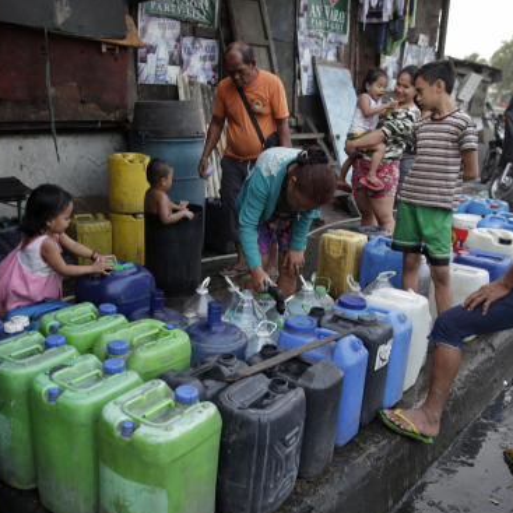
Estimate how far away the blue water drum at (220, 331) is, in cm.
257.8
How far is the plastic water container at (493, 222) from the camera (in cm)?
520.7
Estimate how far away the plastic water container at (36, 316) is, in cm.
272.3
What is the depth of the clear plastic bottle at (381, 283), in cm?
336.5
